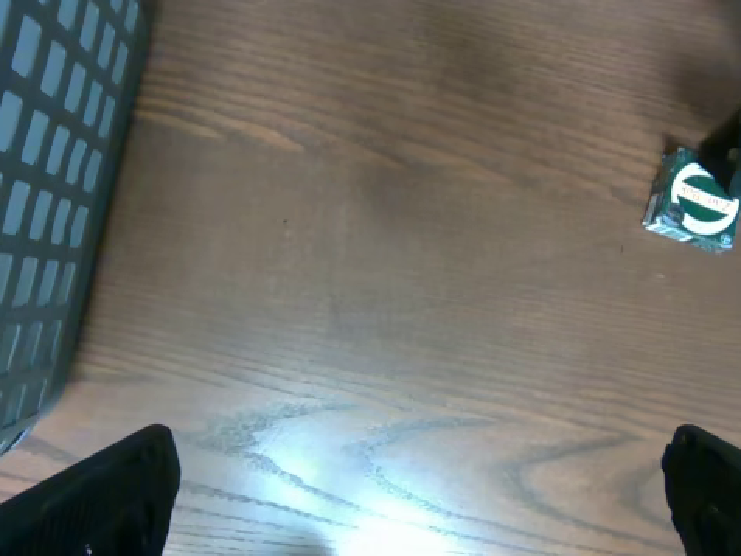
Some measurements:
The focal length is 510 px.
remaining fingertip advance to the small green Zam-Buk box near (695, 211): 29.2 cm
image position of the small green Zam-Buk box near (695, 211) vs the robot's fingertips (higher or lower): higher
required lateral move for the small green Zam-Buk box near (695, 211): right
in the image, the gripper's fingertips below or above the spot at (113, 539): above
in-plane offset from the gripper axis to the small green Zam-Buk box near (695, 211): right: 20.9 cm; down: 5.0 cm
